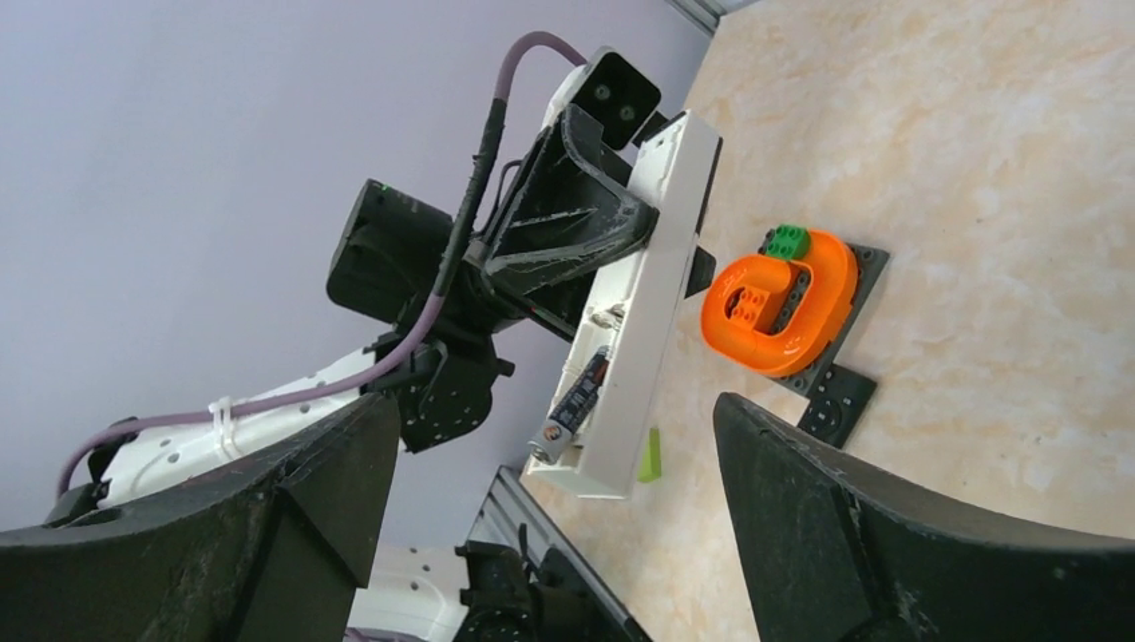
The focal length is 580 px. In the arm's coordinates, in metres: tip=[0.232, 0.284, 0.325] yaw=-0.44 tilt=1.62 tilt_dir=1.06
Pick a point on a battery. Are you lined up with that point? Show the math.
Battery: at (549, 442)
Going straight down, the gripper lands at: (1069, 630)
Offset right in the picture ≈ -0.021 m
Offset up in the picture ≈ 0.005 m
Picture right, in the arm's axes = (cos(yaw), sin(yaw)) = (cos(-0.44), sin(-0.44)) = (0.905, -0.426)
Picture up, in the arm's axes = (-sin(yaw), cos(yaw)) = (0.426, 0.905)
Move = offset right × picture right + offset up × picture up = -0.021 × (0.905, -0.426) + 0.005 × (0.426, 0.905) = (-0.017, 0.013) m
Goal = tip + move = (0.232, 0.284) + (-0.017, 0.013) = (0.215, 0.297) m
Length of the move = √((-0.017)² + 0.013²) = 0.021 m
Lined up (within 0.02 m)? 0.021 ≥ 0.02, so no
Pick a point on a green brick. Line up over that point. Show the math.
Green brick: at (790, 244)
Going straight down, the gripper lands at: (1069, 630)
Offset right in the picture ≈ -0.029 m
Offset up in the picture ≈ 0.304 m
Picture right, in the arm's axes = (cos(yaw), sin(yaw)) = (cos(-0.44), sin(-0.44)) = (0.905, -0.426)
Picture up, in the arm's axes = (-sin(yaw), cos(yaw)) = (0.426, 0.905)
Move = offset right × picture right + offset up × picture up = -0.029 × (0.905, -0.426) + 0.304 × (0.426, 0.905) = (0.103, 0.287) m
Goal = tip + move = (0.232, 0.284) + (0.103, 0.287) = (0.335, 0.571) m
Length of the move = √(0.103² + 0.287²) = 0.305 m
Lined up to begin with (within 0.02 m)? 0.305 ≥ 0.02, so no
